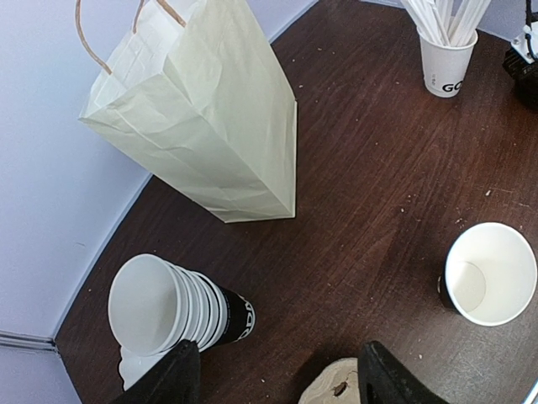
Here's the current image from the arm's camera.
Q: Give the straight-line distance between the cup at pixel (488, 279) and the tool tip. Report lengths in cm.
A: 29.3 cm
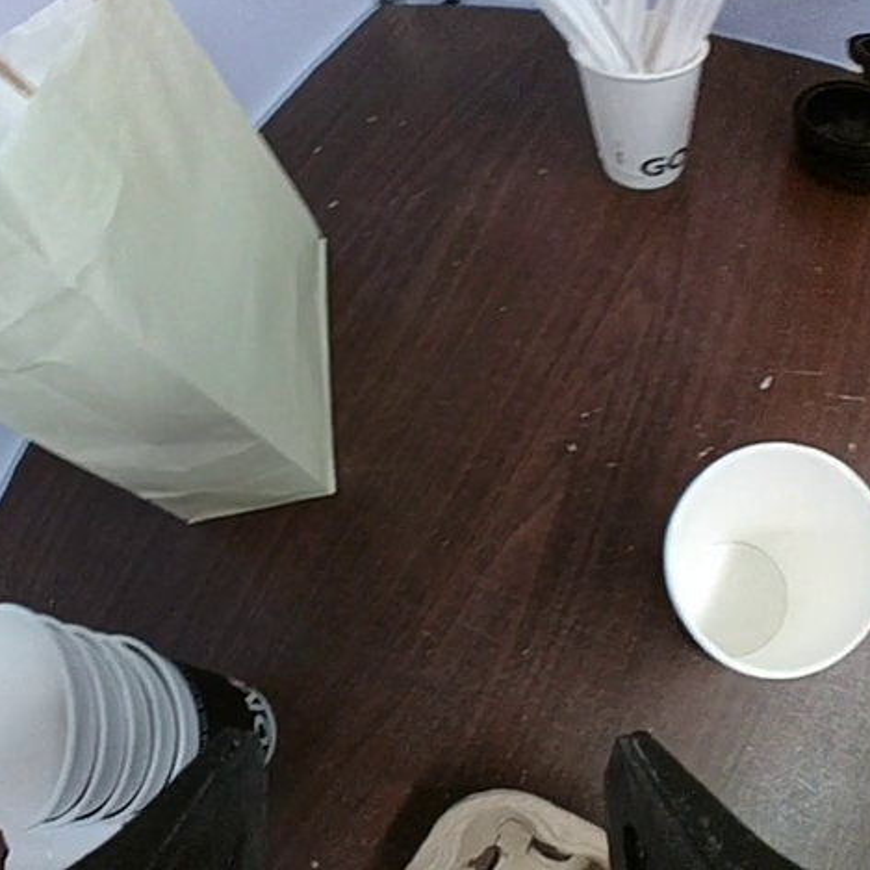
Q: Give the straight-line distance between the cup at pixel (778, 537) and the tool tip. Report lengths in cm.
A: 24.6 cm
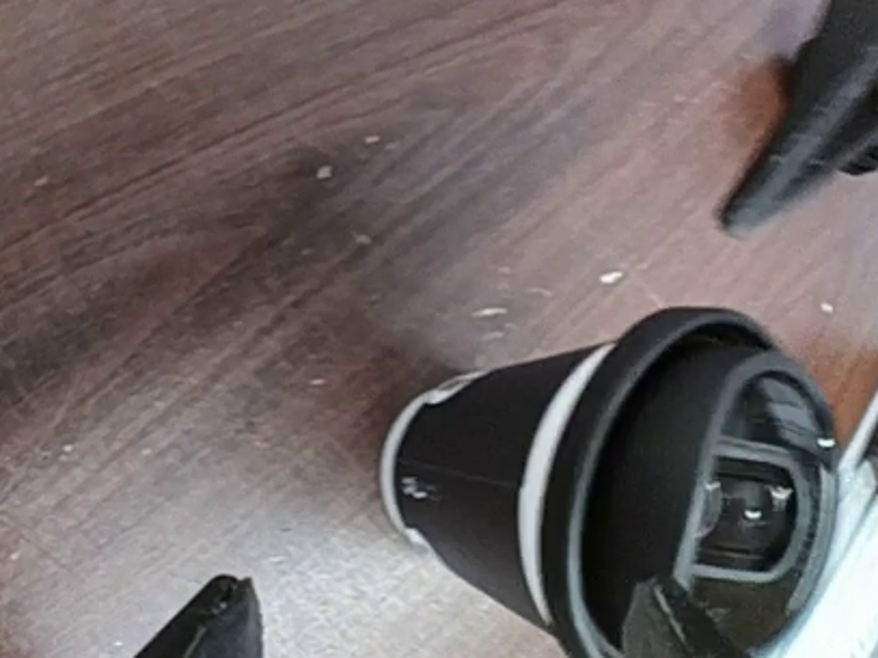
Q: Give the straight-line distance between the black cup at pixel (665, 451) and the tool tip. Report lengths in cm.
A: 5.5 cm
